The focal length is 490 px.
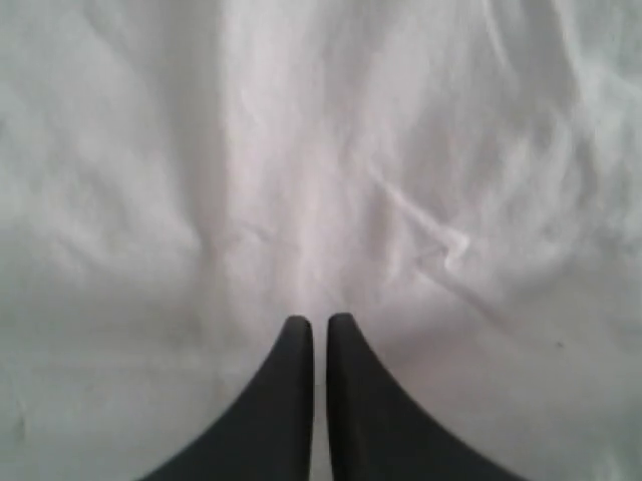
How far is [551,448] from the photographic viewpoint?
0.477 ft

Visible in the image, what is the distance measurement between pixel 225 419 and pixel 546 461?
115mm

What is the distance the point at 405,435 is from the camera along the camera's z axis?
0.070m

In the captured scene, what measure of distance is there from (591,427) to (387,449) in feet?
0.359

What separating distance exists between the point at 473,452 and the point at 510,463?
9.8 cm

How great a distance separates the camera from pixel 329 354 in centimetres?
9.8

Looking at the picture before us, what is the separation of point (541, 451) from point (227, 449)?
0.386ft

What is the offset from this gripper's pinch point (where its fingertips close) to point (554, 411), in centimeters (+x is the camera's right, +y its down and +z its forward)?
(6.9, 2.4, 2.5)

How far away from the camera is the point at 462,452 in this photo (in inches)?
2.58

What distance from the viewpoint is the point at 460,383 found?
0.146 m

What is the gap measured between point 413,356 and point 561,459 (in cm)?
5.2

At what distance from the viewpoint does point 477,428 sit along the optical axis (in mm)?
147

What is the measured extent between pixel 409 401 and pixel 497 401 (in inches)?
3.12

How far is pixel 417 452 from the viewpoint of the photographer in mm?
65

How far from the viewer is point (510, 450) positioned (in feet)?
0.481

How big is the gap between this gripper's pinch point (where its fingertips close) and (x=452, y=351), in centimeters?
4.8

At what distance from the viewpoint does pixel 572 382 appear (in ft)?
0.472

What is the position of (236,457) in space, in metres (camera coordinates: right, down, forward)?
(-0.010, 0.030, 0.063)

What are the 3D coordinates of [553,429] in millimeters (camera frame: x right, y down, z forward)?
(68, 61, 145)

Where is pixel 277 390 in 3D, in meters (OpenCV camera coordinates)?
(-0.007, 0.028, 0.082)
